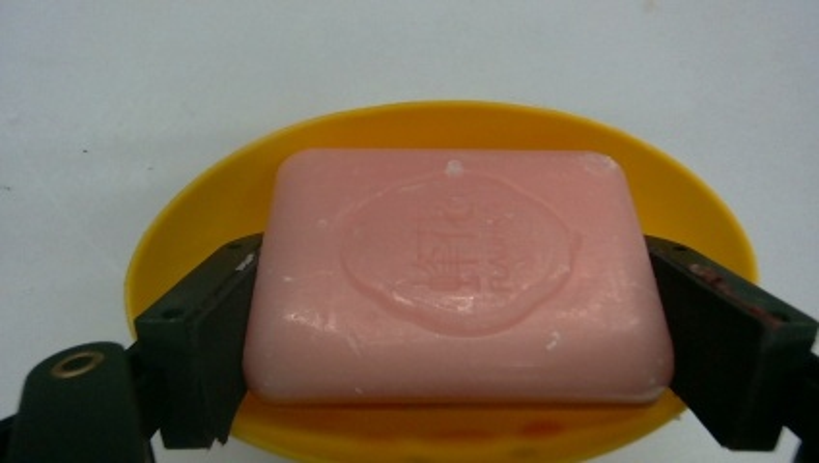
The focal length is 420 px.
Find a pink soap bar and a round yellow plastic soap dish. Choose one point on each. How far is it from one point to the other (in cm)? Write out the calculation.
Pink soap bar: at (456, 288), depth ≈ 7.1 cm
Round yellow plastic soap dish: at (217, 211), depth ≈ 9.0 cm
Gap across the image ≈ 5.1 cm
Depth gap = 9.0 − 7.1 = 1.9 cm
Distance = √(gap across the image² + depth gap²) = √(5.1² + 1.9²) = 5.4 cm
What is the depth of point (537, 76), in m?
0.171
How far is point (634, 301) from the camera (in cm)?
7.1
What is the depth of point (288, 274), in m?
0.072
